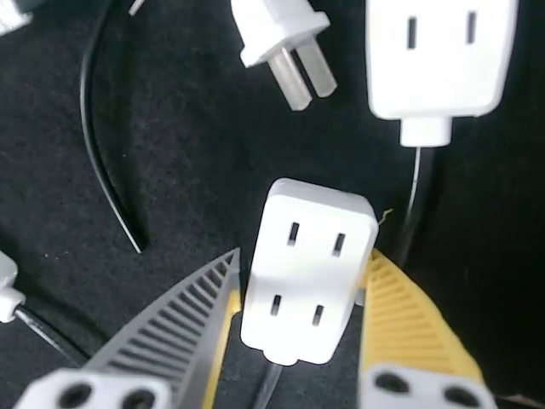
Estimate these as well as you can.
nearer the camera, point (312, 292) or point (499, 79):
Point (499, 79)
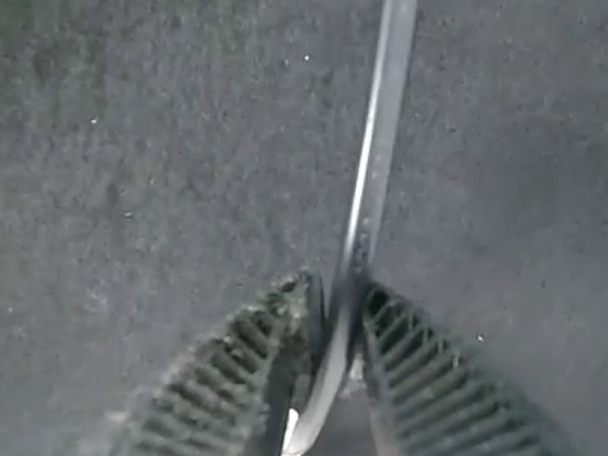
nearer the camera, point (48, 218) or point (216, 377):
Point (216, 377)
